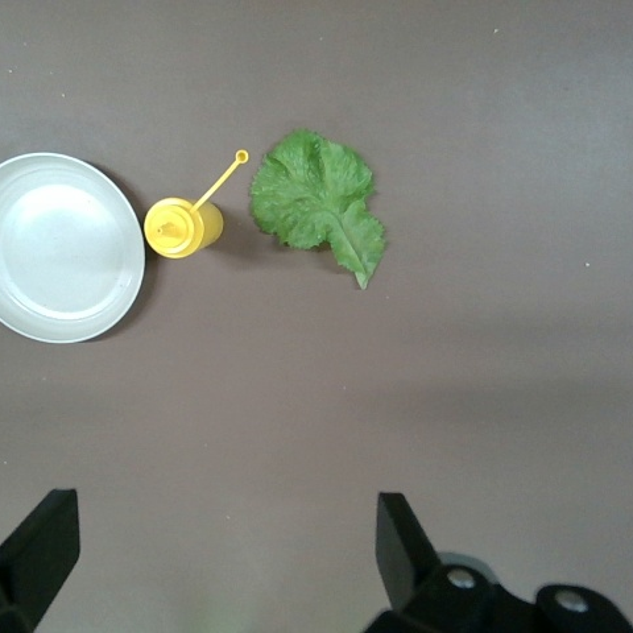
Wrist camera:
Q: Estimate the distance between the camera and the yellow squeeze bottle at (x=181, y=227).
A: The distance from the camera to the yellow squeeze bottle at (x=181, y=227) comes out to 15.4 in.
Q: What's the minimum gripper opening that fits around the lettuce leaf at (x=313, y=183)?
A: The width across the lettuce leaf at (x=313, y=183) works out to 5.6 in.
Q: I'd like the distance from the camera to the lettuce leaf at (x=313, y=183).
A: The distance from the camera to the lettuce leaf at (x=313, y=183) comes out to 20.2 in.
